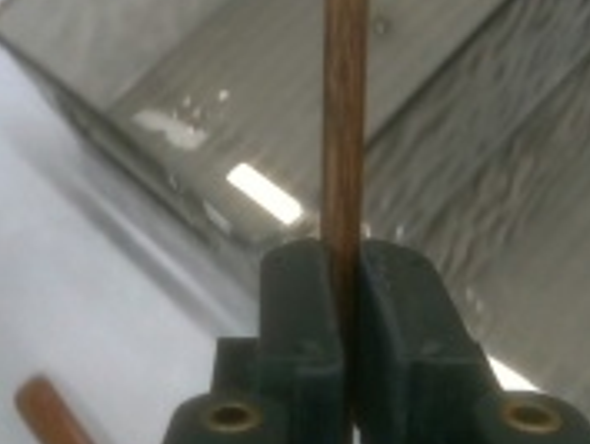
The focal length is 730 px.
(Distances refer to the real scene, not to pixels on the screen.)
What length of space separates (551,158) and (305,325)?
0.195 meters

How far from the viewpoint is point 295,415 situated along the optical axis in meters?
0.074

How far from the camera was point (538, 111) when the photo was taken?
0.696 feet

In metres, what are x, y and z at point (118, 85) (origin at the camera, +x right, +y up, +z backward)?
(-0.081, 0.063, -0.333)

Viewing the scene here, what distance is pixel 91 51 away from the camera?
31.3cm

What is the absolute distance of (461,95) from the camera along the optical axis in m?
0.234

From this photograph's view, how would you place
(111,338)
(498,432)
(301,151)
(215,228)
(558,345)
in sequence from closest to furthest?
(498,432), (215,228), (558,345), (111,338), (301,151)

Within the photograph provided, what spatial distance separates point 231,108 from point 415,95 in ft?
0.412

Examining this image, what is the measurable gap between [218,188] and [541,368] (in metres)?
0.144

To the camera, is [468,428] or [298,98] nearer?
[468,428]

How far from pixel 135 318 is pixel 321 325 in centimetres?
21.3

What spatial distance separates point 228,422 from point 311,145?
0.241 metres

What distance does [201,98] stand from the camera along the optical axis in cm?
32.7

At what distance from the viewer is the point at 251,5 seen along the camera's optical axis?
0.348 meters

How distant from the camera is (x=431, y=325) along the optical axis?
8.1 centimetres

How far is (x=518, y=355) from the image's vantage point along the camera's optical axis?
0.249 meters

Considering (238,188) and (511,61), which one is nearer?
(511,61)

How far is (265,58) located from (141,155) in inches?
4.91

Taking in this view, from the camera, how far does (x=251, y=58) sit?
33.2 centimetres

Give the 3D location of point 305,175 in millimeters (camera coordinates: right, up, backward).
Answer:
(4, 19, -298)

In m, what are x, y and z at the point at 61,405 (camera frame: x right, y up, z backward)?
(-0.087, -0.069, -0.265)

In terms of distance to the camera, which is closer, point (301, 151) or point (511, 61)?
point (511, 61)

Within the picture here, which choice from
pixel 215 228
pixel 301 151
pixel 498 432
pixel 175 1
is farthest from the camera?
pixel 175 1
